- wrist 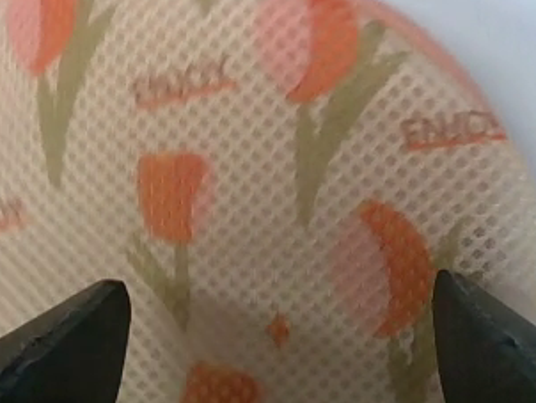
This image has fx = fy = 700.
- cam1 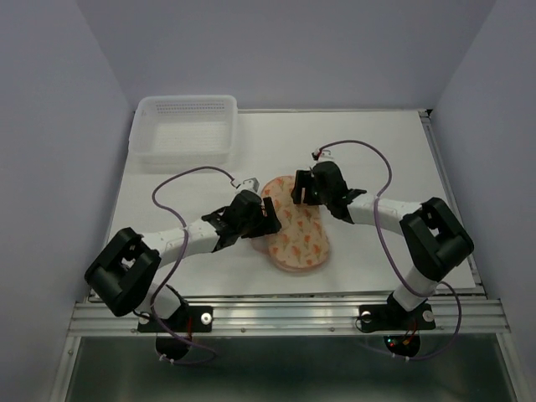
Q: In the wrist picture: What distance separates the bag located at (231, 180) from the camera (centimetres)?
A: The bag located at (231, 180) sits about 16.1 cm away.
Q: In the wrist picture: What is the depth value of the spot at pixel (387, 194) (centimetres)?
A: The spot at pixel (387, 194) sits about 15.0 cm away.
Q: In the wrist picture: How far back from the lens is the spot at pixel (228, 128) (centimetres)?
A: Estimated at 16.1 cm.
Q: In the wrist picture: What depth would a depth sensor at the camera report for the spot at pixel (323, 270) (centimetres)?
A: Its depth is about 15.4 cm.
